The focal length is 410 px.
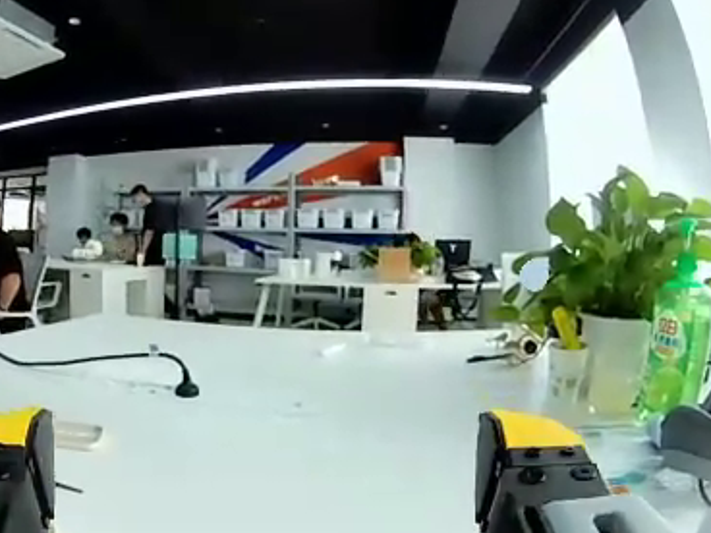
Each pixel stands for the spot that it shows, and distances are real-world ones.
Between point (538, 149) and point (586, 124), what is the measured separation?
3.293 feet

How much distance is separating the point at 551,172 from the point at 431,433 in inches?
161.29

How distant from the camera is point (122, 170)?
5.132 meters

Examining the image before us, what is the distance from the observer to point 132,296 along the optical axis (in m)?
3.441

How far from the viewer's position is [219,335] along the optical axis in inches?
39.45

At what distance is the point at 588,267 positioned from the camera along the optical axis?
1.840ft

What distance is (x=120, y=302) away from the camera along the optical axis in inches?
127.79

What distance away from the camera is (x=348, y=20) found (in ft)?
10.041

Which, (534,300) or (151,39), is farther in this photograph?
(151,39)

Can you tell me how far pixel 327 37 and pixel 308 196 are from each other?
2.311 m

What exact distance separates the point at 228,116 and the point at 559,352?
17.626 ft

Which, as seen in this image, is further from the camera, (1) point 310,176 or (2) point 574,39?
(1) point 310,176

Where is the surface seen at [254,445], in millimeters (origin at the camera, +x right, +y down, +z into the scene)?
(-106, 206, 423)

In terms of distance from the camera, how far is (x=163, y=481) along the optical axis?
0.312m

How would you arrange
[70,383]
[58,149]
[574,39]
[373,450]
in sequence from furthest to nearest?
[58,149] → [574,39] → [70,383] → [373,450]

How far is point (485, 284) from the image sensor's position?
115.35 inches

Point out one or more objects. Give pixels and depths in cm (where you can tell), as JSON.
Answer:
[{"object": "potted plant", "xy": [615, 277], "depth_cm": 53.4}, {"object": "green bottle", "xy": [675, 327]}]

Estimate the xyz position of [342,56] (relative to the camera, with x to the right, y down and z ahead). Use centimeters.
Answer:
(-5.2, -210.3, 373.6)
